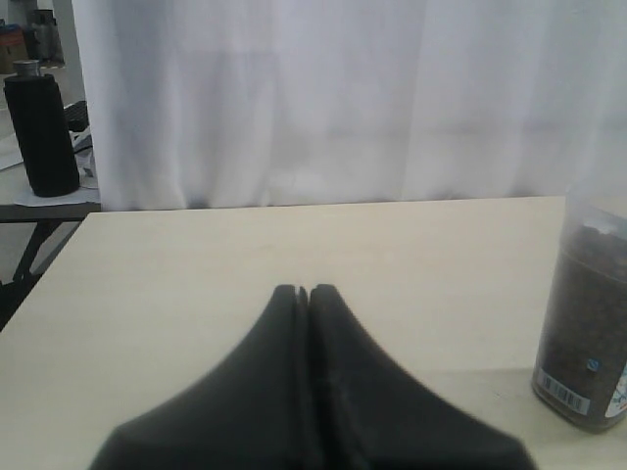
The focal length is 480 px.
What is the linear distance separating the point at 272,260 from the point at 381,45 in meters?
0.30

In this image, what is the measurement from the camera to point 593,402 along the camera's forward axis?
0.34 m

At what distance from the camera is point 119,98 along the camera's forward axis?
1.986ft

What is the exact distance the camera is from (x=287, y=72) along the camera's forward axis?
0.61m

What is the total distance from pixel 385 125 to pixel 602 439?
1.413ft

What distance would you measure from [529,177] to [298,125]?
1.152ft

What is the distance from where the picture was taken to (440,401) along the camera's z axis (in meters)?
0.07

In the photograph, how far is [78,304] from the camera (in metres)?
0.48

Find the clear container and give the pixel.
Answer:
[588,324]

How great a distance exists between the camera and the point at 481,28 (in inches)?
23.97

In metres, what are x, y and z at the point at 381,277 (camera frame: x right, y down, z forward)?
(0.077, 0.071, 0.528)

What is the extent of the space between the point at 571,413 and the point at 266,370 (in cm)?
35.4

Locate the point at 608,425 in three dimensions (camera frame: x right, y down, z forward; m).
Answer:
(0.210, 0.150, 0.344)

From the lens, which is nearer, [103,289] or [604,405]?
[604,405]

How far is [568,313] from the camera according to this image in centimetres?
32.7

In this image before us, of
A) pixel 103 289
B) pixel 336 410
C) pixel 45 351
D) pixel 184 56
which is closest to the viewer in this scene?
pixel 336 410

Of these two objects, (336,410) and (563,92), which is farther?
(563,92)

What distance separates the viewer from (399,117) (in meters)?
0.65
